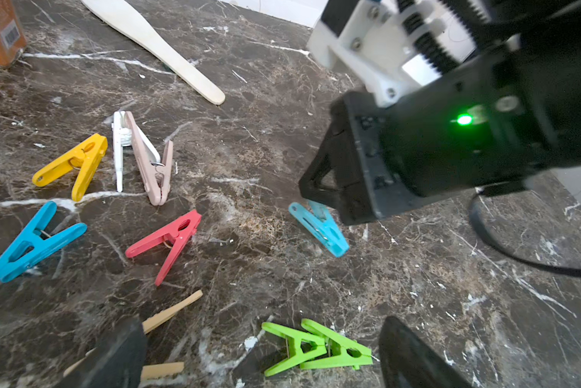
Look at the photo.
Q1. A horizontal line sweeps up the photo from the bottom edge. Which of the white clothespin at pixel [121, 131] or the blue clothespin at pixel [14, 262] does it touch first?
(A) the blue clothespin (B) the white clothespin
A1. (A) the blue clothespin

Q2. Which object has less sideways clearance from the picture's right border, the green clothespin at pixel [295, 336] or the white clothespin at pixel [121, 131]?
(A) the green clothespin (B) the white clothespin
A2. (A) the green clothespin

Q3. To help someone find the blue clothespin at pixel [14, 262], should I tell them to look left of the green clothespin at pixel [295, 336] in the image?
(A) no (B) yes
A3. (B) yes

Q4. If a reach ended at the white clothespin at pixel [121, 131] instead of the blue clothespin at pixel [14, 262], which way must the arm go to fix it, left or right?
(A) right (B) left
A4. (B) left

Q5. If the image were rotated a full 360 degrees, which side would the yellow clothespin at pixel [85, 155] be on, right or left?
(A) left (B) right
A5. (A) left

